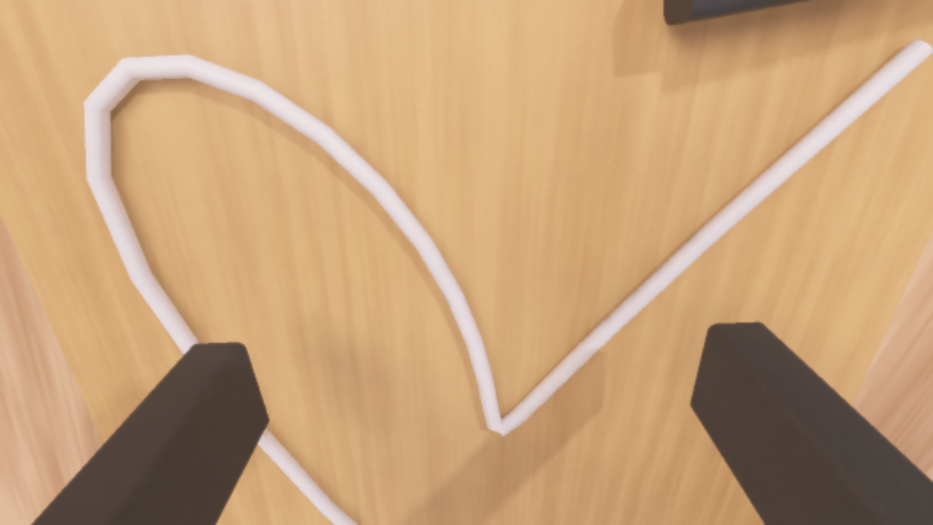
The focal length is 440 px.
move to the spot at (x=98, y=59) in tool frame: 8.2 centimeters to the left, 6.2 centimeters up and 3.0 centimeters forward
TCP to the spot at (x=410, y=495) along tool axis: 2.6 centimeters
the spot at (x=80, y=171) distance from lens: 10.6 centimeters
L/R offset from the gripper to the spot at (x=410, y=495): 2.2 centimeters to the left
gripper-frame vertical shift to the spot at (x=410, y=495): 7.5 centimeters down
